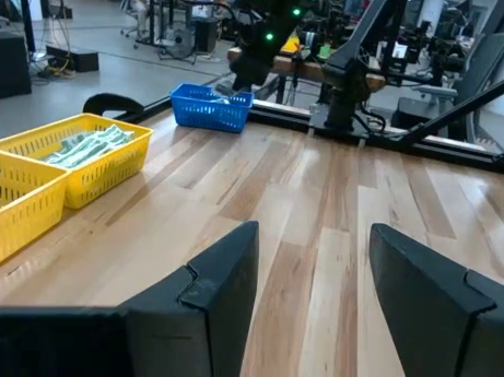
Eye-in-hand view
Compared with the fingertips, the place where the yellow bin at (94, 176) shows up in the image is higher.
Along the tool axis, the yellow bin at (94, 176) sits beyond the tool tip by 11.1 inches.
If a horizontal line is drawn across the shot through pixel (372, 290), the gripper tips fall above it.
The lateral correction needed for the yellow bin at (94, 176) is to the left.
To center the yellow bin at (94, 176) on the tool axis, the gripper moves 9.0 inches to the left and 2.9 inches down.
